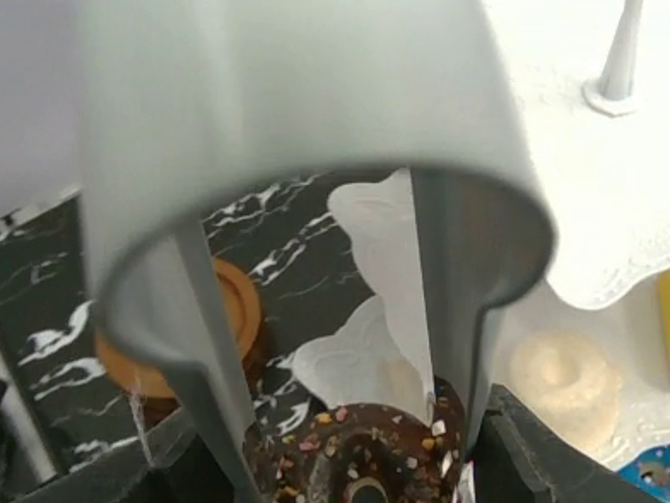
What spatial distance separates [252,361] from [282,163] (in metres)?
0.427

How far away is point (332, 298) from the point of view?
53.2cm

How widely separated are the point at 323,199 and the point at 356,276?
79 millimetres

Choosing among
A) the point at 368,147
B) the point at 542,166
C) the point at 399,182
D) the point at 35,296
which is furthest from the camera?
the point at 35,296

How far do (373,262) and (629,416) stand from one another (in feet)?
0.456

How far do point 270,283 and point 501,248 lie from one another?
0.462 m

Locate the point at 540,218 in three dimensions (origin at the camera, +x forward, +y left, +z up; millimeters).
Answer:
(79, -22, 4)

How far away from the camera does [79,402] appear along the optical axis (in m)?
0.510

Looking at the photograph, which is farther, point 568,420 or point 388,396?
point 388,396

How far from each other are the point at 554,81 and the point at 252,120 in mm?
224

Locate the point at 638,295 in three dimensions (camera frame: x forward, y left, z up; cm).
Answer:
(33.6, -14.2, -2.0)

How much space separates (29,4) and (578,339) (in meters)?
0.467

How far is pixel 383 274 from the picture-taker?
1.178 ft

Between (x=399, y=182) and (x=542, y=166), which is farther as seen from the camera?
(x=399, y=182)

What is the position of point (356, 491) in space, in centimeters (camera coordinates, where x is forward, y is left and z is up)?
(12.3, -0.4, -4.1)

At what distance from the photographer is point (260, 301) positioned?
50.0cm

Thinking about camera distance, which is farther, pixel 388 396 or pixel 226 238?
pixel 226 238

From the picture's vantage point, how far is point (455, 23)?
0.078 meters

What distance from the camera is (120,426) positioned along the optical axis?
49.5 cm

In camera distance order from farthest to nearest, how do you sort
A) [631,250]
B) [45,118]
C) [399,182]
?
[45,118] > [399,182] > [631,250]

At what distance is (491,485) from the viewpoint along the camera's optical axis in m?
0.107

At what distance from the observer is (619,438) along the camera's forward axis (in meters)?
0.296

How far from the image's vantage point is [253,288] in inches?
19.95
